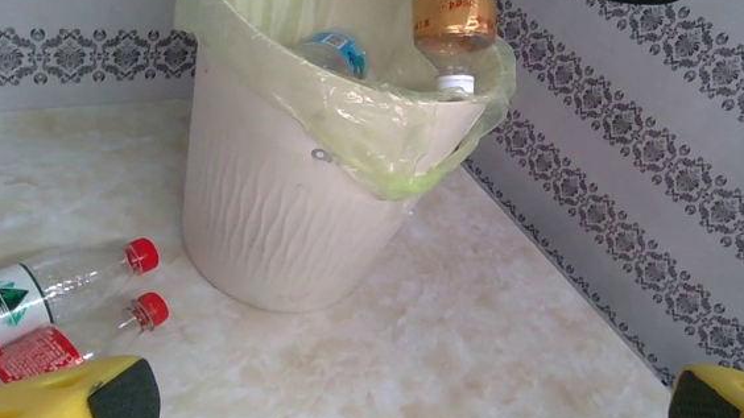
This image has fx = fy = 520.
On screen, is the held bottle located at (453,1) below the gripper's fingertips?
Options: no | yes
no
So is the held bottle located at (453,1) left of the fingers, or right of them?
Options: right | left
right
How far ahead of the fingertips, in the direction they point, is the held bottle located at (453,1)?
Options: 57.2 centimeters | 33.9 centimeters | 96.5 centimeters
33.9 centimeters
